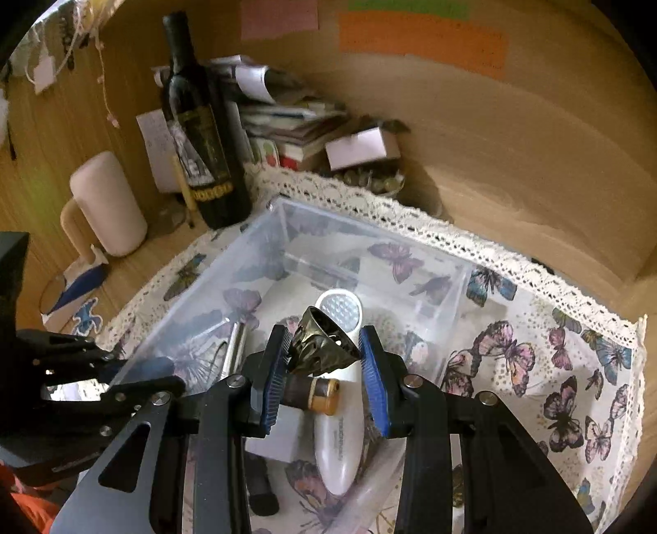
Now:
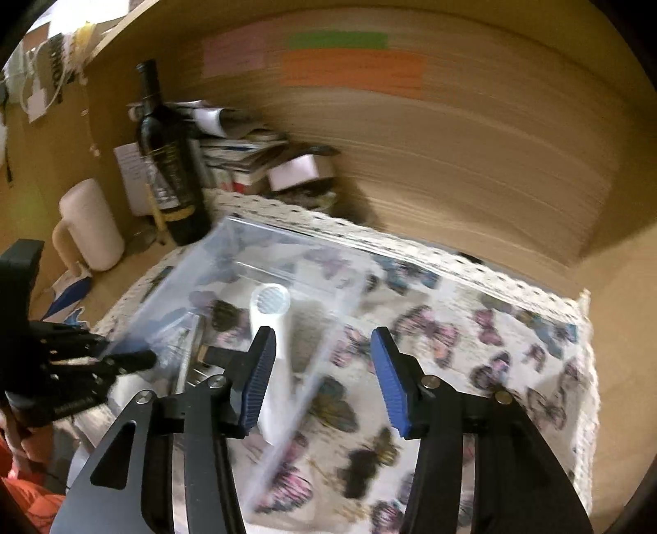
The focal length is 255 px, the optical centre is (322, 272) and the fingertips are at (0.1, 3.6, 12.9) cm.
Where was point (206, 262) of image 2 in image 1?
[249, 253]
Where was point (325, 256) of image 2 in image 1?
[395, 253]
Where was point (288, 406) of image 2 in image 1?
[357, 447]
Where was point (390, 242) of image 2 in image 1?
[466, 241]
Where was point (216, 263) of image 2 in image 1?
[261, 254]
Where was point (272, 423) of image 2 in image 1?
[335, 465]
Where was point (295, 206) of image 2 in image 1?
[358, 188]
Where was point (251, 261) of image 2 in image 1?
[305, 255]
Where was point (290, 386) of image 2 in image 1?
[359, 419]
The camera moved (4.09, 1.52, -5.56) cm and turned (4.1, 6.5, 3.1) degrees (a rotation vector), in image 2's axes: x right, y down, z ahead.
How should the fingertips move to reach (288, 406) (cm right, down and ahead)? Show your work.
Match in image 1: (357, 447)
Lens distortion: too large to triangulate
Estimated depth ~ 18.1 cm
Right of the camera ~ -2.7 cm
Down from the camera ~ 10.6 cm
From the fingertips = (right, down, depth) - fingertips = (-2.7, 10.6, 18.1) - (0.1, 3.6, 12.9) = (-2.8, 7.0, 5.2) cm
Between the fingers? no
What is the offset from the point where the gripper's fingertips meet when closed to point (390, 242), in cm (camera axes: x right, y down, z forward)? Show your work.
Match in image 1: (466, 241)
Lens distortion: too large to triangulate
Estimated depth ~ 32.0 cm
Right of the camera ~ 8.8 cm
Down from the camera ~ -3.9 cm
From the fingertips = (right, down, depth) - fingertips = (8.8, -3.9, 32.0) - (0.1, 3.6, 12.9) = (8.7, -7.5, 19.1) cm
Between the fingers? no
